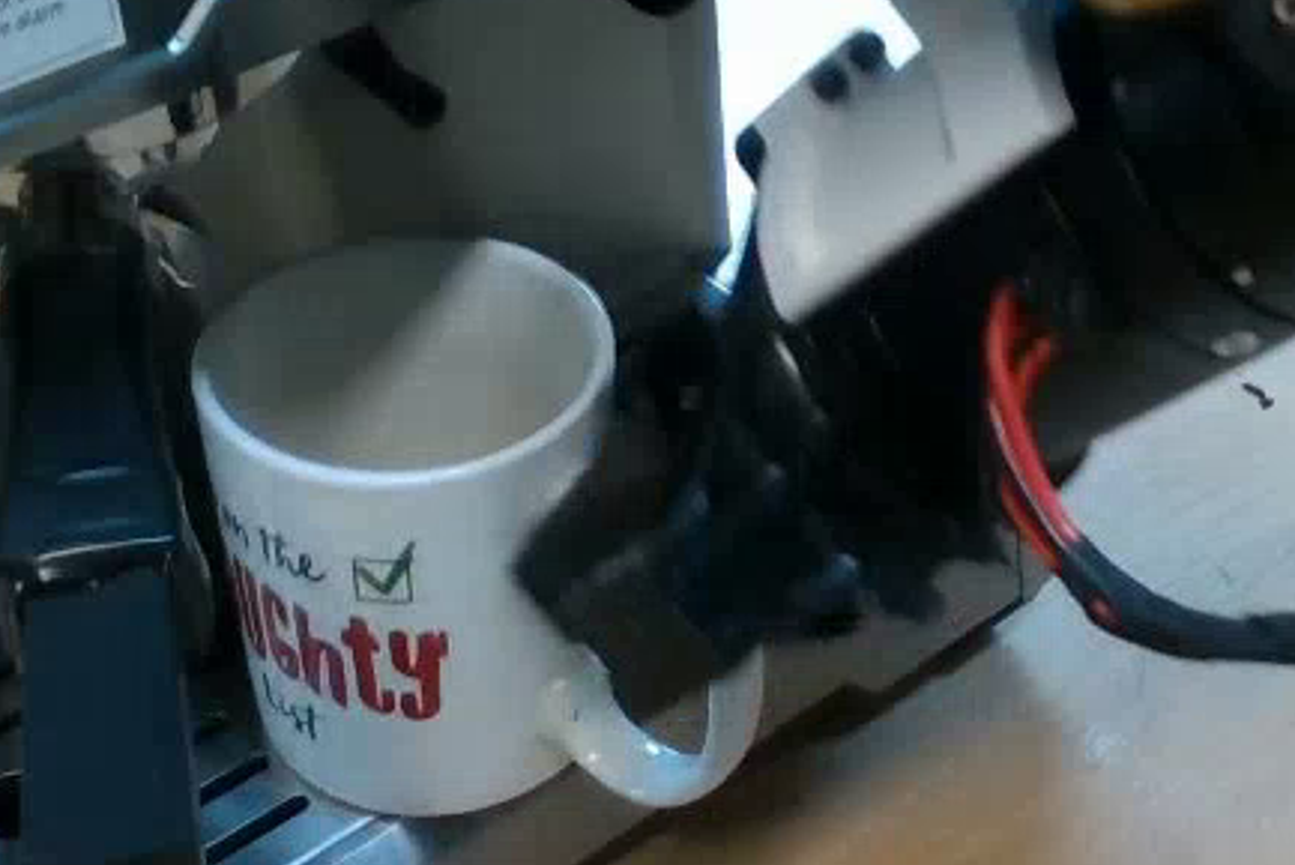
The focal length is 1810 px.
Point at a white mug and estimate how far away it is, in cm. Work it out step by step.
Pixel: (399, 393)
Edges: (414, 240), (531, 787)
Apparent span = sqrt((531 - 414)^2 + (787 - 240)^2) = 559 px
True span ≈ 11.7 cm
Distance = focal length * true span / apparent span = 1810 * 11.7 / 559 = 37.9 cm
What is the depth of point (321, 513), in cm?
32.1
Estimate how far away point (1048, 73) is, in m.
0.24
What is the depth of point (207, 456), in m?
0.34
